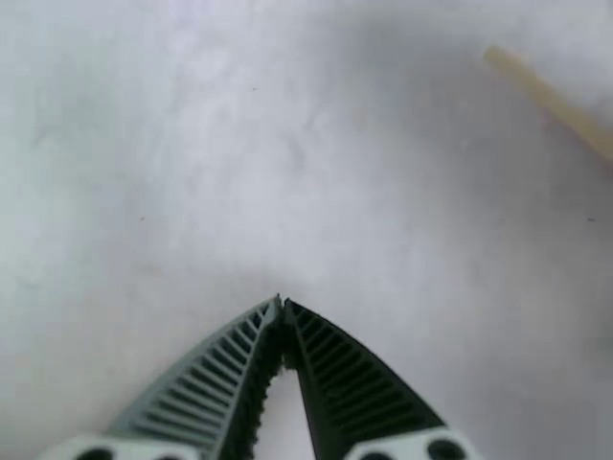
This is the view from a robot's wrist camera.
the table at column 192, row 145 distance to camera:
15 cm
camera depth of pixel column 61, row 189:
15 cm
est. distance pixel column 86, row 203 to the table at column 192, row 145:
4 cm
distance camera to pixel column 495, row 210:
14 cm
depth reading for pixel column 521, row 306:
13 cm
pixel column 125, row 136 camera distance:
15 cm
depth of pixel column 592, row 141:
14 cm
